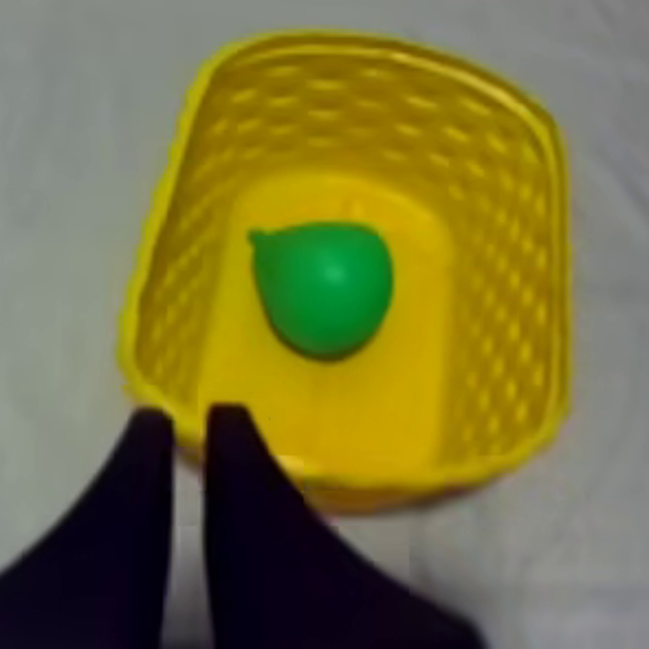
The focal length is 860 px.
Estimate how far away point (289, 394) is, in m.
0.42
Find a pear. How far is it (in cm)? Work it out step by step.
Pixel: (320, 284)
Edges: (317, 222), (334, 359)
Apparent span = sqrt((334 - 317)^2 + (359 - 222)^2) = 138 px
Actual span: about 6.7 cm
Depth = focal length * actual span / apparent span = 860 * 6.7 / 138 = 41.8 cm
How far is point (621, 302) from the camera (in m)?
0.45
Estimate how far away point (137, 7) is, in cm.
54.1
